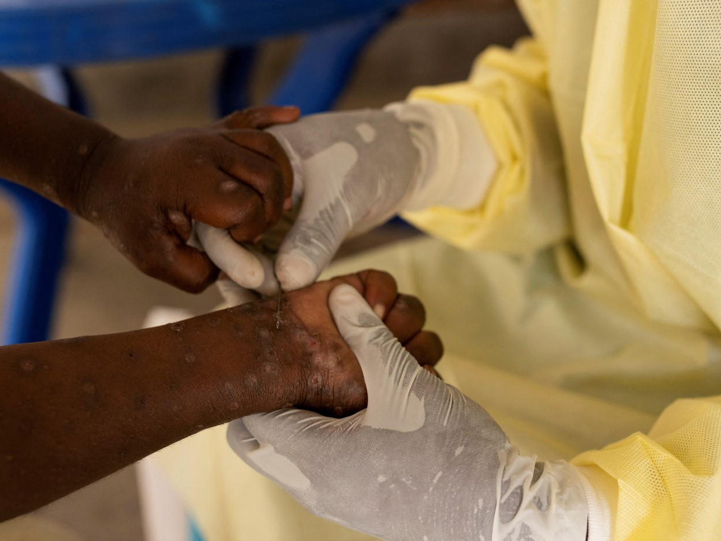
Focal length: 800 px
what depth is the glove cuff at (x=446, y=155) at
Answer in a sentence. From the look of it, the glove cuff at (x=446, y=155) is 415 mm from the camera.
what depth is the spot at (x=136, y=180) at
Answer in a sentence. From the look of it, the spot at (x=136, y=180) is 351 mm from the camera.
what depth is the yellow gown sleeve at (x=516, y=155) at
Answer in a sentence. From the look of it, the yellow gown sleeve at (x=516, y=155) is 417 mm from the camera.
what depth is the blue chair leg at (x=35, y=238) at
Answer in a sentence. From the look of it, the blue chair leg at (x=35, y=238) is 662 mm from the camera.
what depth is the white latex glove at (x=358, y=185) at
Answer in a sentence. From the look of it, the white latex glove at (x=358, y=185) is 375 mm from the camera.
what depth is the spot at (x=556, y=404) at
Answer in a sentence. From the look of it, the spot at (x=556, y=404) is 369 mm from the camera.
